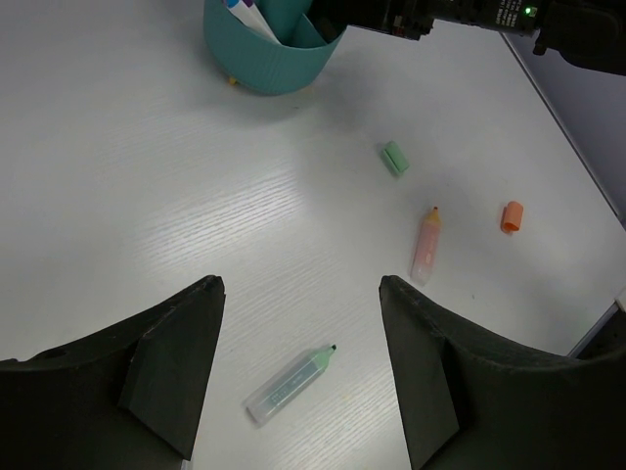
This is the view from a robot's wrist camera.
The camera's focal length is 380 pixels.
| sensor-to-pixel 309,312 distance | 39.6 centimeters |
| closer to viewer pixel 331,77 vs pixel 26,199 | pixel 26,199 |
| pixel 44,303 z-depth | 31.4 centimeters |
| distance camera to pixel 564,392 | 4.4 centimeters |
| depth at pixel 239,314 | 36.9 centimeters |
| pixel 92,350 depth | 7.6 centimeters |
